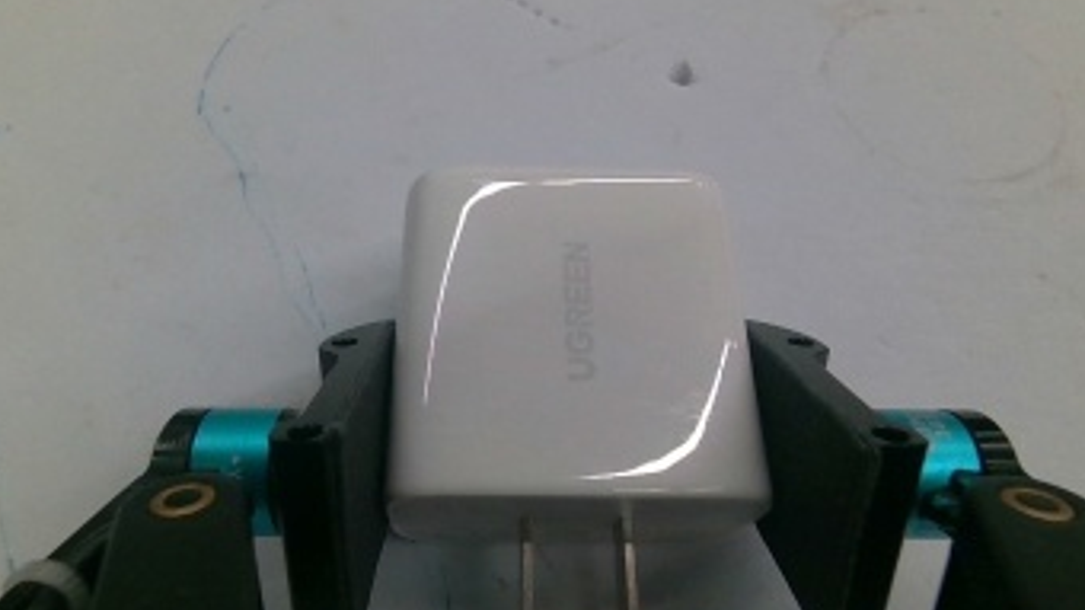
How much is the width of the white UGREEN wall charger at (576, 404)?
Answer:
Approx. 4.5 centimetres.
